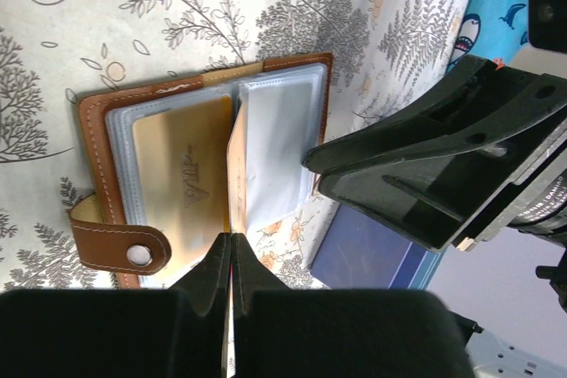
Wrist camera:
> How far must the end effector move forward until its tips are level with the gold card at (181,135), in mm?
Still 35 mm.
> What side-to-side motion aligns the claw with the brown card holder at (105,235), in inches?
It comes to 2 in left.
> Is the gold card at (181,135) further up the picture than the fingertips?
Yes.
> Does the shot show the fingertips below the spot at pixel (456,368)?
No.
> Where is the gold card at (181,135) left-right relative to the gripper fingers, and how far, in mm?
Something like 23 mm left.
